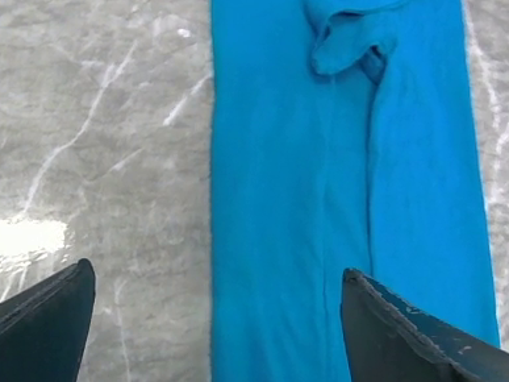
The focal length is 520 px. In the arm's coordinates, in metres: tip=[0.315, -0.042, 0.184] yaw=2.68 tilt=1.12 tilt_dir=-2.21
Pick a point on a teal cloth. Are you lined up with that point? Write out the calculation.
Teal cloth: at (345, 150)
Spot straight below the gripper: (127, 300)
Error right in the image ≈ 0.149 m
Error up in the image ≈ 0.110 m
Image right, in the arm's axes = (cos(yaw), sin(yaw)) = (cos(2.68), sin(2.68)) = (-0.895, 0.445)
Image up, in the arm's axes = (-sin(yaw), cos(yaw)) = (-0.445, -0.895)
Move = error right × image right + error up × image up = 0.149 × (-0.895, 0.445) + 0.110 × (-0.445, -0.895) = (-0.182, -0.032) m
New position = tip + move = (0.315, -0.042) + (-0.182, -0.032) = (0.133, -0.074) m
Distance to move = √((-0.182)² + (-0.032)²) = 0.185 m
Lined up (within 0.02 m)? 0.185 ≥ 0.02, so no
